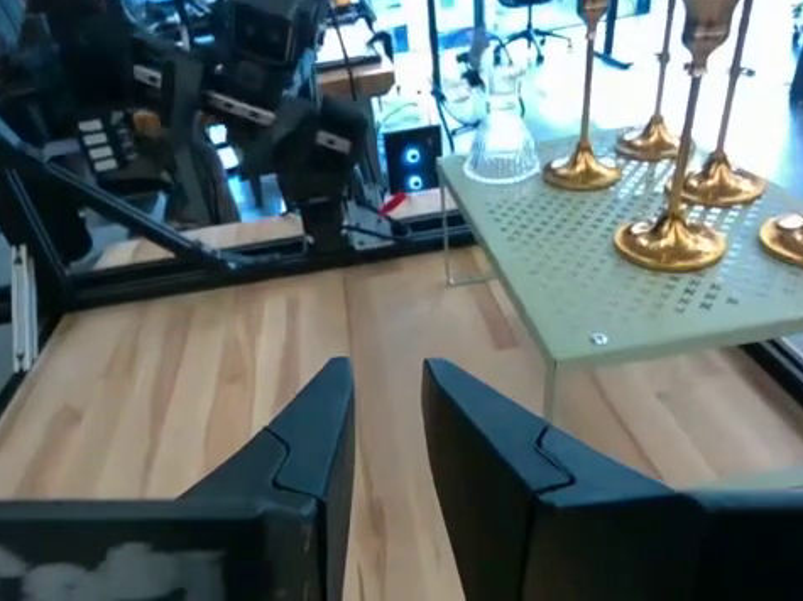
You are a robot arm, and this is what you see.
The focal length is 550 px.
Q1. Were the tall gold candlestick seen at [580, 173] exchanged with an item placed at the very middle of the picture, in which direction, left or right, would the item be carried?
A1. right

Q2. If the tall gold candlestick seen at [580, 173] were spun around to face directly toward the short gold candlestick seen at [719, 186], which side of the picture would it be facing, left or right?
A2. right

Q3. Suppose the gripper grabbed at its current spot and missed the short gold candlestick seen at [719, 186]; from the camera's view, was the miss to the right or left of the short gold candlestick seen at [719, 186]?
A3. left

